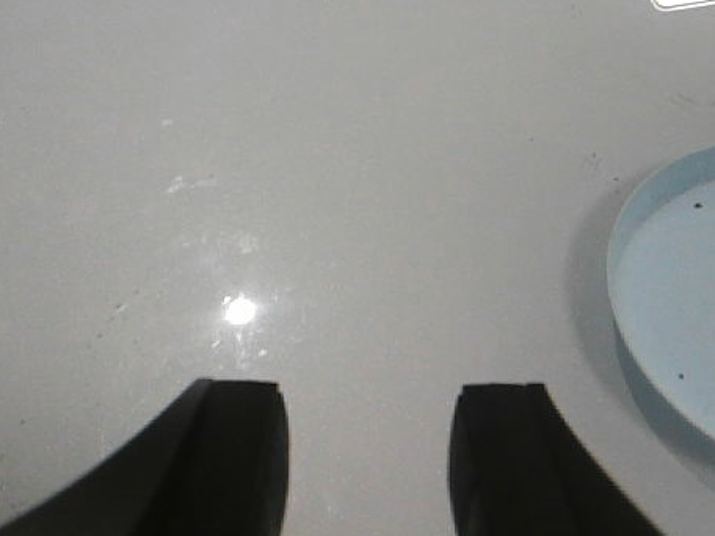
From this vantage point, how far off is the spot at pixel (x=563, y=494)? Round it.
It's roughly 9 cm from the lens.
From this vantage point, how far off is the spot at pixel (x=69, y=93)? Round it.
It's roughly 48 cm from the lens.
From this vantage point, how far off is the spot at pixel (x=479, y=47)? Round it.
It's roughly 49 cm from the lens.
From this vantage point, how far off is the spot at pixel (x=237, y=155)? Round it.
It's roughly 45 cm from the lens.
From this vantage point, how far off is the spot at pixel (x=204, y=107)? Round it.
It's roughly 47 cm from the lens.
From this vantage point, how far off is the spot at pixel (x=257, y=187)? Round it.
It's roughly 44 cm from the lens.
